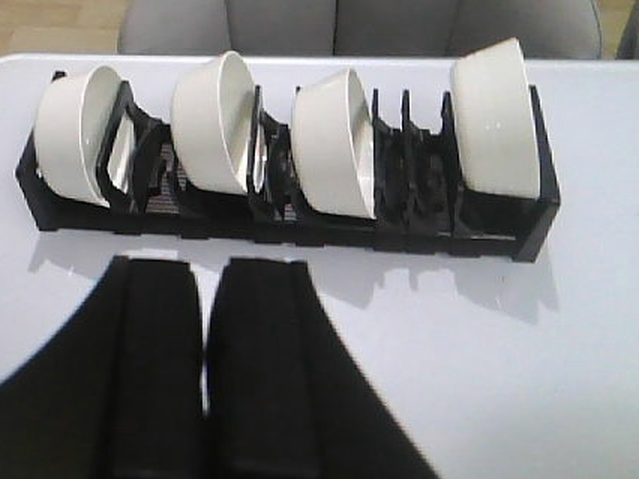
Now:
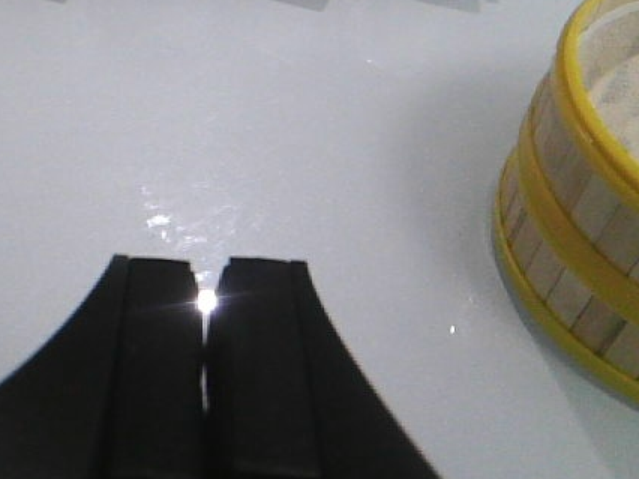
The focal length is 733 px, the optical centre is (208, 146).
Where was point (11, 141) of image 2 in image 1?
out of view
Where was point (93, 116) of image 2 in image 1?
hidden
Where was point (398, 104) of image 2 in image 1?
[444, 461]
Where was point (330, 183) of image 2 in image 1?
out of view
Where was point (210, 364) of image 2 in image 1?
on the gripper
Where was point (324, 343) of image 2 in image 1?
on the gripper
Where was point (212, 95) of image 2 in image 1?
hidden
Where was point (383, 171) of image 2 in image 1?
out of view
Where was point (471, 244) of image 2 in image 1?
out of view
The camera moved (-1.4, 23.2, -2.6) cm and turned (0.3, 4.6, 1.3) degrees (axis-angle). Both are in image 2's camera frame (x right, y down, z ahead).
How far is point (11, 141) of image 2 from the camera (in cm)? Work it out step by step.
Same point in image 1: out of view, so can't triangulate
Estimated depth: about 50.5 cm
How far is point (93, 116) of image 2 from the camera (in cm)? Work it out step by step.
Same point in image 1: hidden, so can't triangulate
Estimated depth: about 51.8 cm
